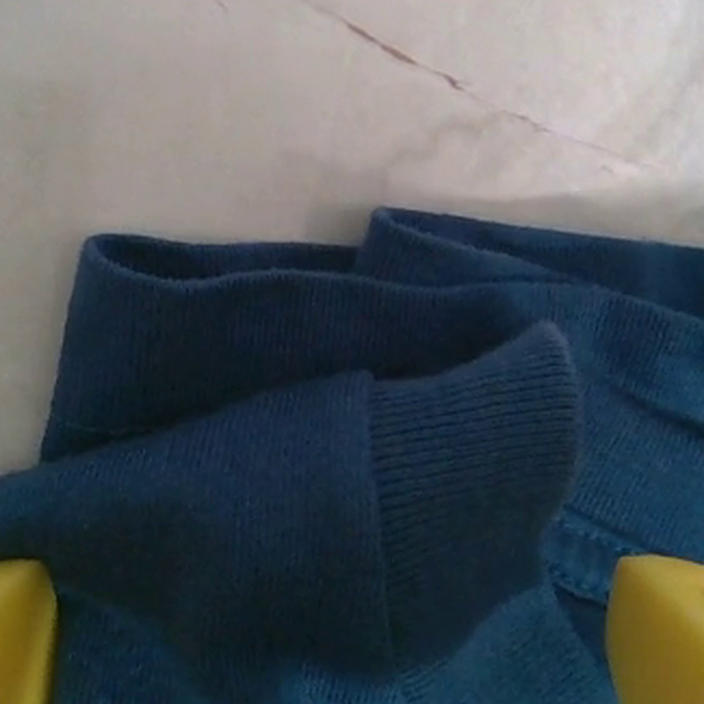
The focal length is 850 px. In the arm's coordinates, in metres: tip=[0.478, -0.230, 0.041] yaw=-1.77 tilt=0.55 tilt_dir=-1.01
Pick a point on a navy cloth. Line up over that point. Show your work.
Navy cloth: pixel (343, 486)
Going straight down, the gripper lands at: (330, 604)
Error right in the image ≈ -0.001 m
Error up in the image ≈ 0.014 m
Image right, in the arm's axes = (cos(yaw), sin(yaw)) = (cos(-1.77), sin(-1.77)) = (-0.198, -0.980)
Image up, in the arm's axes = (-sin(yaw), cos(yaw)) = (0.980, -0.198)
Move = error right × image right + error up × image up = -0.001 × (-0.198, -0.980) + 0.014 × (0.980, -0.198) = (0.014, -0.002) m
Goal = tip + move = (0.478, -0.230) + (0.014, -0.002) = (0.492, -0.232) m
Length of the move = √(0.014² + (-0.002)²) = 0.014 m
Already lined up (within 0.02 m)? 0.014 < 0.02, so yes
